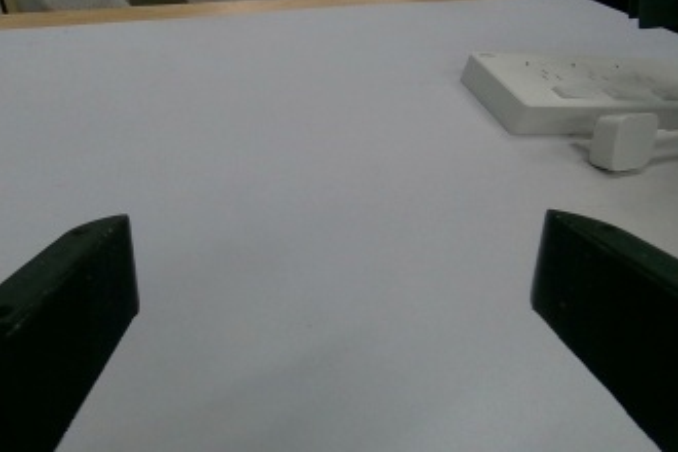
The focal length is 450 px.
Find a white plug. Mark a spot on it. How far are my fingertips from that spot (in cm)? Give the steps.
Where the fingertips would meet: at (325, 235), depth: about 11.4 cm
White plug: at (625, 140), depth: about 28.2 cm
Forward = object depth - fingertip depth = 28.2 - 11.4 = 16.8 cm
Right of the fingertips: about 20.6 cm
Down from the fingertips: about -4.9 cm
Total distance = sqrt(forward^2 + right^2 + down^2) = sqrt(16.8^2 + 20.6^2 + (-4.9)^2) = 27.0 cm
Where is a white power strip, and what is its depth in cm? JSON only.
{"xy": [592, 87], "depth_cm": 33.5}
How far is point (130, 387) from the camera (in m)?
0.158
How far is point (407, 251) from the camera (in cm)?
22.1
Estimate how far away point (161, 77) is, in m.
0.329
